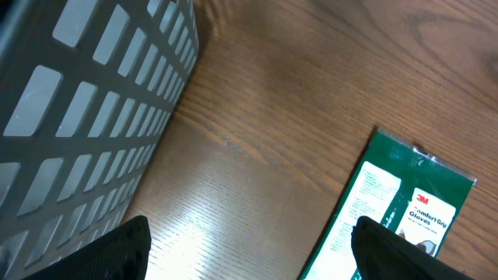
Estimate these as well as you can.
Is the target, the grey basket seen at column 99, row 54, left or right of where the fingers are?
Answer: Left.
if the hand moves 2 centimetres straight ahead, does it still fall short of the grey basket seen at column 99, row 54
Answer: yes
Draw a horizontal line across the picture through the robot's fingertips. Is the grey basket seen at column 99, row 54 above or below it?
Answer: The grey basket seen at column 99, row 54 appears above the robot's fingertips in the picture.
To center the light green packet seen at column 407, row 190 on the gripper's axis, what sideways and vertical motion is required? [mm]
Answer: Move 195 millimetres to the right and 123 millimetres down.
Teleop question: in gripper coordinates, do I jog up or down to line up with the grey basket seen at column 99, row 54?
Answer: For pointing at the grey basket seen at column 99, row 54, the required vertical shift in the end effector's frame is up.
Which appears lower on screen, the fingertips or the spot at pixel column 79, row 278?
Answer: The spot at pixel column 79, row 278 is lower in the picture.
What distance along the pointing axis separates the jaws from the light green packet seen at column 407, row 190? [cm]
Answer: Approx. 18.3 centimetres.
